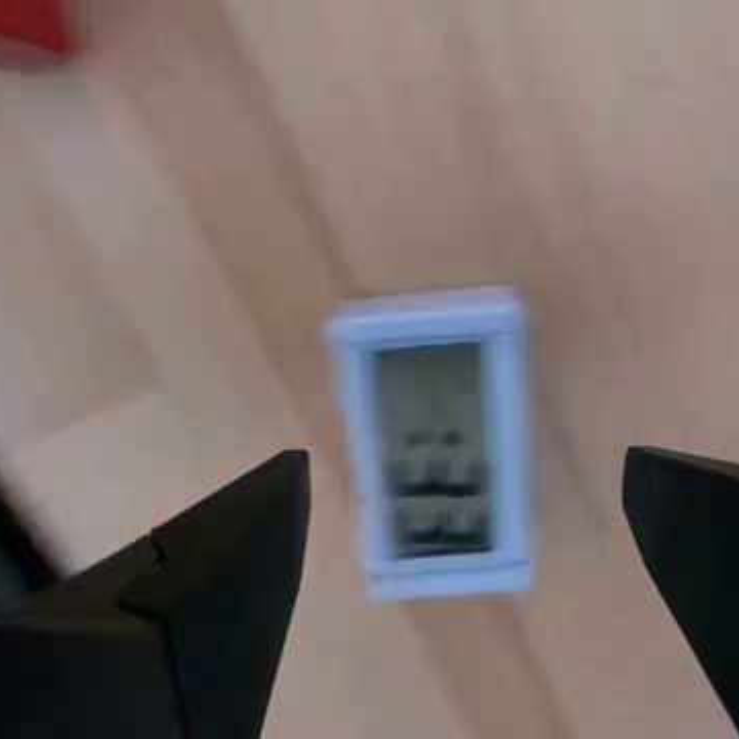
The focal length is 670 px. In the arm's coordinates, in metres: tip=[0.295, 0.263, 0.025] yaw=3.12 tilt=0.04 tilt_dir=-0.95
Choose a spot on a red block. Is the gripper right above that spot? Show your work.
Red block: at (11, 33)
Going straight down, the gripper lands at: (468, 424)
Error right in the image ≈ -0.073 m
Error up in the image ≈ 0.067 m
Image right, in the arm's axes = (cos(yaw), sin(yaw)) = (cos(3.12), sin(3.12)) = (-1.000, 0.022)
Image up, in the arm's axes = (-sin(yaw), cos(yaw)) = (-0.022, -1.000)
Move = error right · image right + error up · image up = -0.073 · (-1.000, 0.022) + 0.067 · (-0.022, -1.000) = (0.072, -0.069) m
Target = tip + move = (0.295, 0.263) + (0.072, -0.069) = (0.367, 0.194) m
Length of the move = √(0.072² + (-0.069)²) = 0.100 m
Lined up (within 0.02 m)? 0.100 ≥ 0.02, so no
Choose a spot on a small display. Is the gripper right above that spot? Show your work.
Small display: at (430, 376)
Going straight down, the gripper lands at: (468, 424)
Error right in the image ≈ -0.007 m
Error up in the image ≈ 0.010 m
Image right, in the arm's axes = (cos(yaw), sin(yaw)) = (cos(3.12), sin(3.12)) = (-1.000, 0.022)
Image up, in the arm's axes = (-sin(yaw), cos(yaw)) = (-0.022, -1.000)
Move = error right · image right + error up · image up = -0.007 · (-1.000, 0.022) + 0.010 · (-0.022, -1.000) = (0.007, -0.010) m
Target = tip + move = (0.295, 0.263) + (0.007, -0.010) = (0.302, 0.253) m
Length of the move = √(0.007² + (-0.010)²) = 0.012 m
Lined up (within 0.02 m)? 0.012 < 0.02, so yes
